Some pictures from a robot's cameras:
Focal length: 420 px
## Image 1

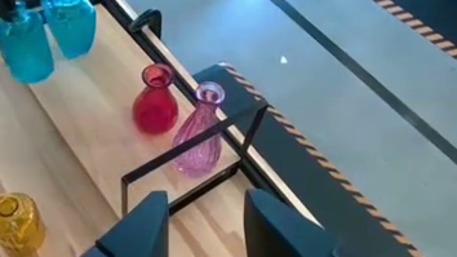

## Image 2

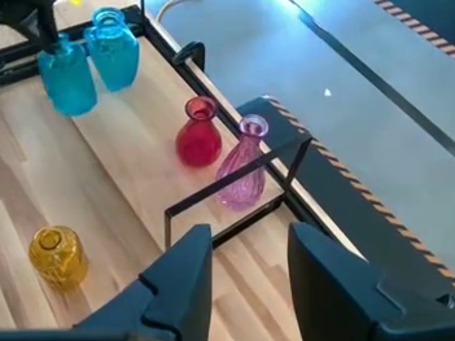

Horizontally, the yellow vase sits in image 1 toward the left.
